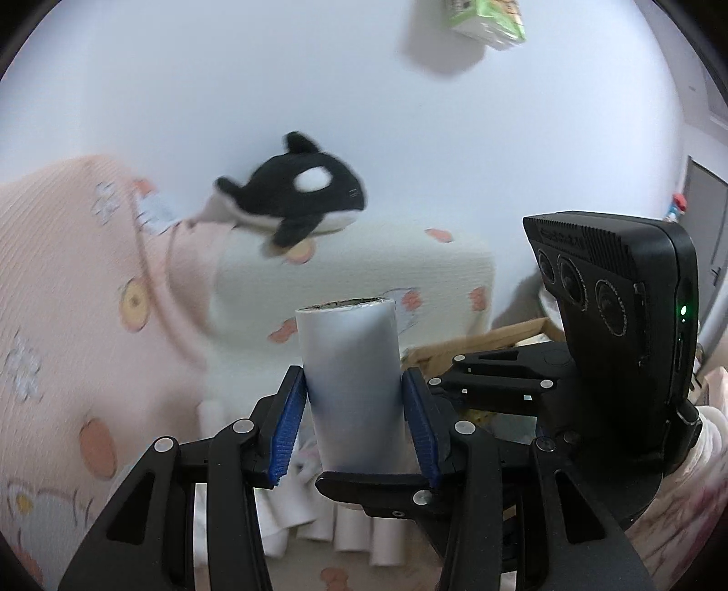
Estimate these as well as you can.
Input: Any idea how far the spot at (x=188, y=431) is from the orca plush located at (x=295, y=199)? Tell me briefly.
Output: ~383 mm
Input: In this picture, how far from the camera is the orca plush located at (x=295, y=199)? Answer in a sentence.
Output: I'd estimate 351 mm.
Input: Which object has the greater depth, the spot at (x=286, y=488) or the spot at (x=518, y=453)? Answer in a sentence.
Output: The spot at (x=286, y=488) is deeper.
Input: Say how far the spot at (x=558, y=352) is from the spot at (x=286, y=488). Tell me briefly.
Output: 298 mm or so.
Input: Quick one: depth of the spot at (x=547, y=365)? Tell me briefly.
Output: Depth: 117 mm.
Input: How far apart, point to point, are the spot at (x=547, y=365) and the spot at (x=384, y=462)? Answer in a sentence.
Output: It's about 94 mm.
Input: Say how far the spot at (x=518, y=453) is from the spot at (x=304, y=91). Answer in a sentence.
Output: I'd say 512 mm.
